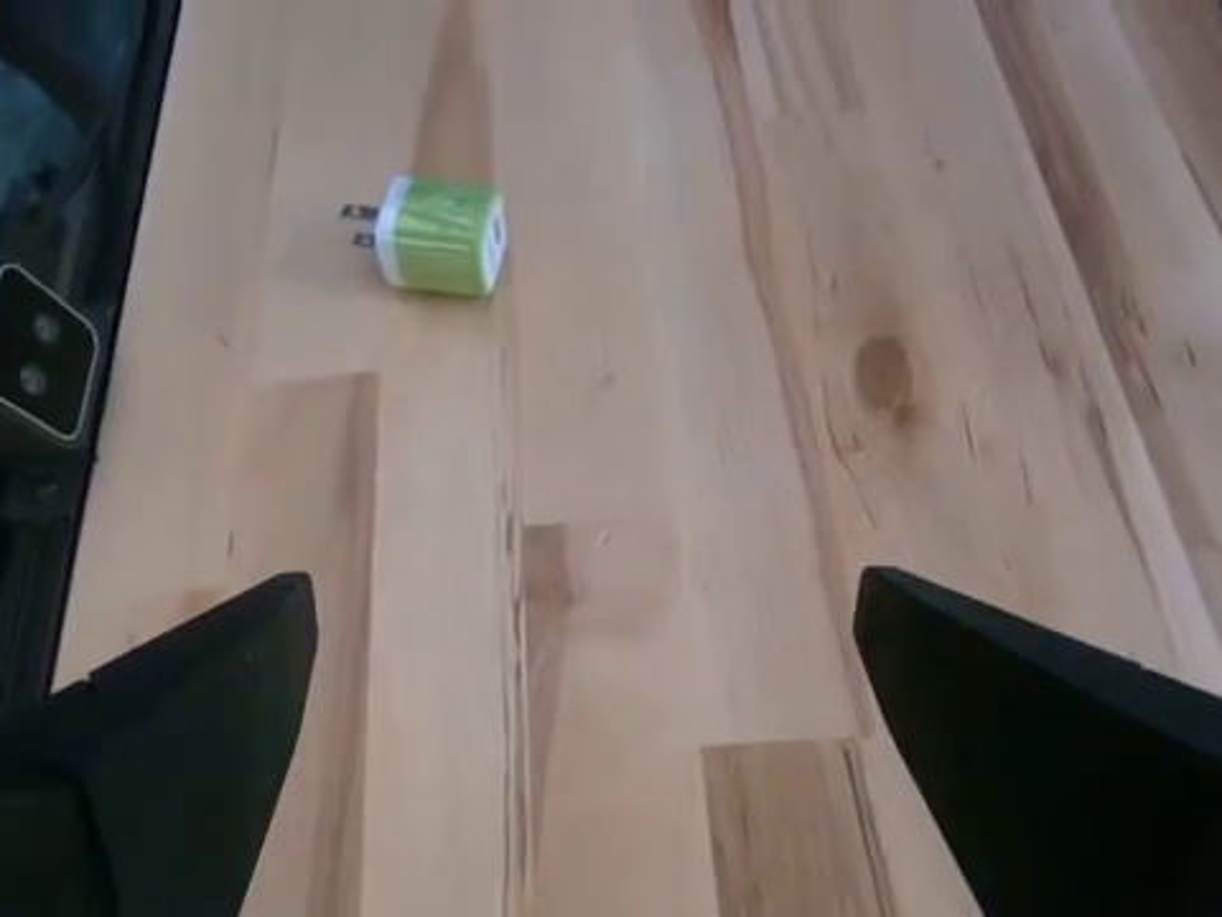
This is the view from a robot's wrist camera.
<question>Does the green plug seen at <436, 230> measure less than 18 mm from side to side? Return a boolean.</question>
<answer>false</answer>
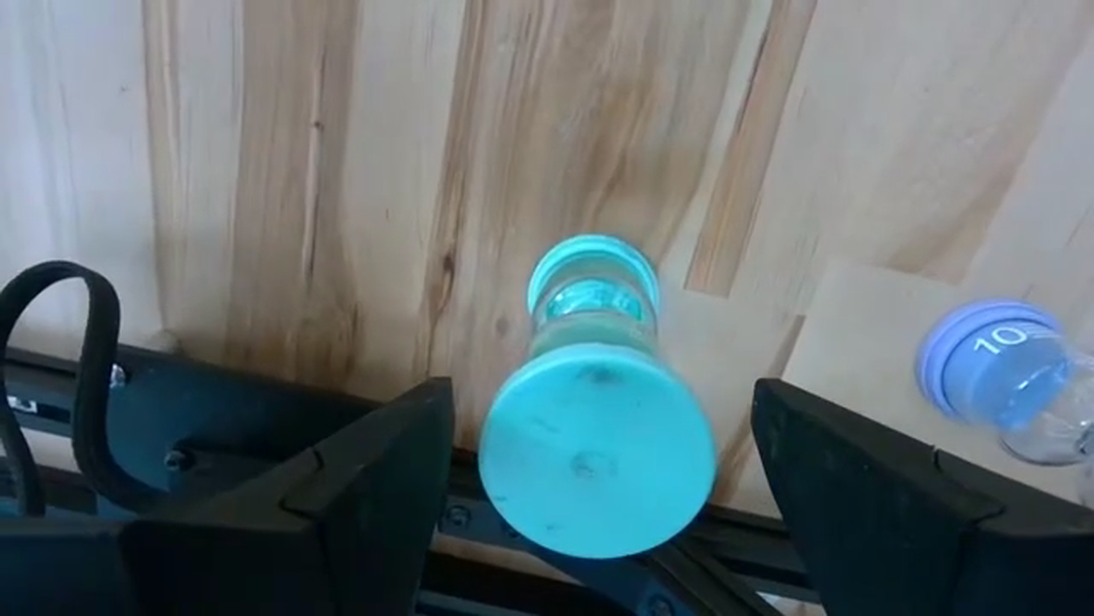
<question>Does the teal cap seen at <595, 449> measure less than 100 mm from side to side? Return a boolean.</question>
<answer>true</answer>
